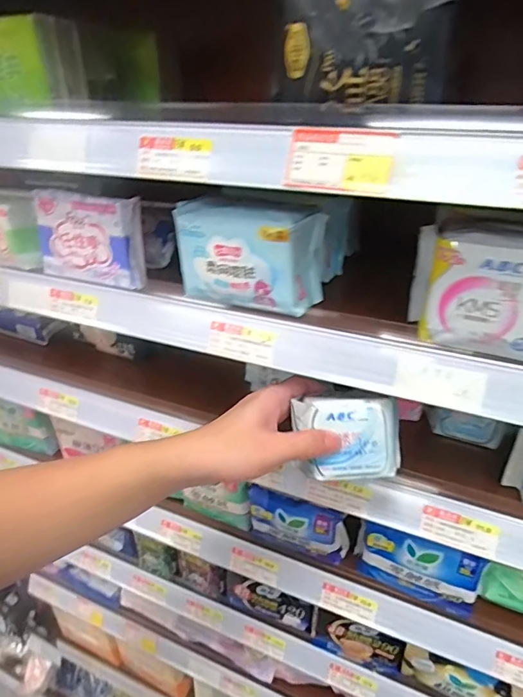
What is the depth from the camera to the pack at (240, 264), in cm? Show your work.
Opposite edges: (178, 257), (323, 257)
Physical size across the view ≈ 12.7 cm
Size in pixels = 323 - 178 = 145 px
Focal length ≈ 470 px
Distance from the camera = focal length × physical size / size in pixels = 470 × 12.7 / 145 = 41.2 cm
